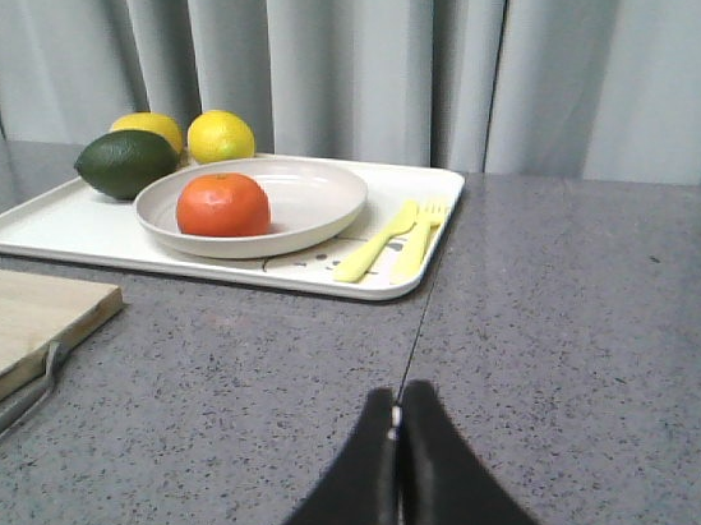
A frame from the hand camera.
[request] Which side edge of the image is the white tray @ [65, 224] not close to, left or right?
[reply] Right.
[request] If someone accidentally deleted half the image and the orange @ [225, 203] survived, which half went, right or left?
[reply] Right.
